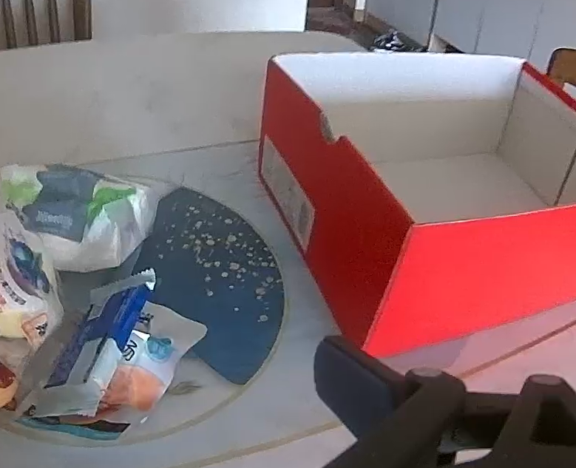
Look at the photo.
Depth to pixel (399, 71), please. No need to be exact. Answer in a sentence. Its depth is about 46 centimeters.
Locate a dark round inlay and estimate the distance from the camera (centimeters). (228, 270), 38 centimeters
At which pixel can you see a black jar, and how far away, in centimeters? I can't answer that: there isn't a black jar in the photo.
